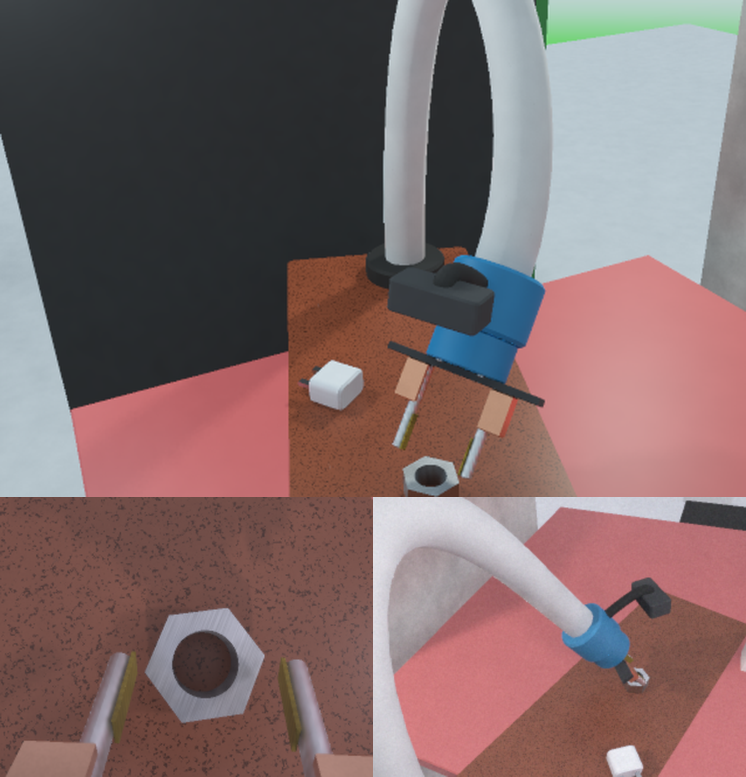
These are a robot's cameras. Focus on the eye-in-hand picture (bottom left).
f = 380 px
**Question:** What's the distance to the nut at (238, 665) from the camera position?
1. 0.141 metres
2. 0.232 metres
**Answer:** 1. 0.141 metres

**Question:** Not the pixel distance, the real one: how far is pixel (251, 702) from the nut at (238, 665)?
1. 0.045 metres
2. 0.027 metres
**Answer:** 2. 0.027 metres

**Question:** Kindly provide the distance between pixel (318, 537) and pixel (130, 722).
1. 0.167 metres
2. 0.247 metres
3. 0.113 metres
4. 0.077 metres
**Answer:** 3. 0.113 metres

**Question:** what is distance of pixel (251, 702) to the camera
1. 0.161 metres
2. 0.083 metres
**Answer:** 1. 0.161 metres

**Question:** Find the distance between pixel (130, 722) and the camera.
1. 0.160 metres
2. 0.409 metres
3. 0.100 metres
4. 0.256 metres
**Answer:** 1. 0.160 metres

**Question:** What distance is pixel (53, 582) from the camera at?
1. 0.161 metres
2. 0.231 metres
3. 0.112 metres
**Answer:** 1. 0.161 metres

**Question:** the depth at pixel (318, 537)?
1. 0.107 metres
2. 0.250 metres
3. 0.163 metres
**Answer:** 3. 0.163 metres

